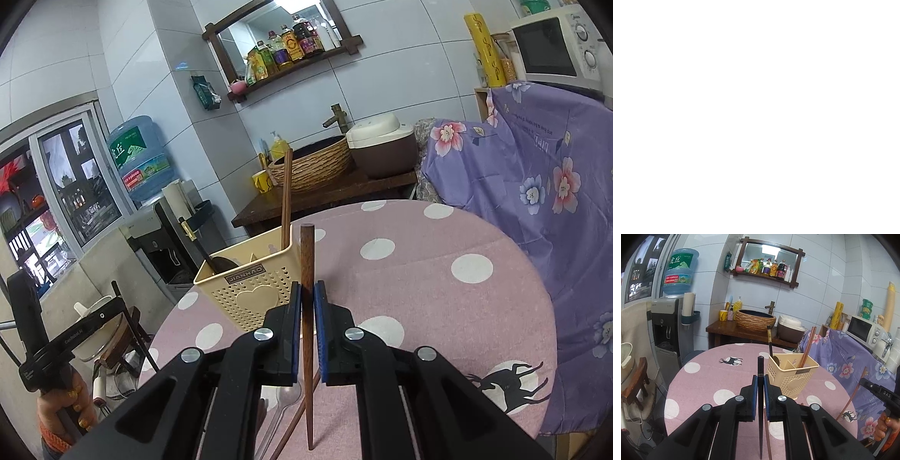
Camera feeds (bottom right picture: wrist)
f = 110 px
range to the cream perforated utensil holder seen at [791, 373]: 24 cm
pixel [832, 333] distance from viewpoint: 103 cm
which farther pixel [742, 290] vs pixel [683, 363]: pixel [742, 290]
camera-to-pixel [711, 282] distance: 67 cm
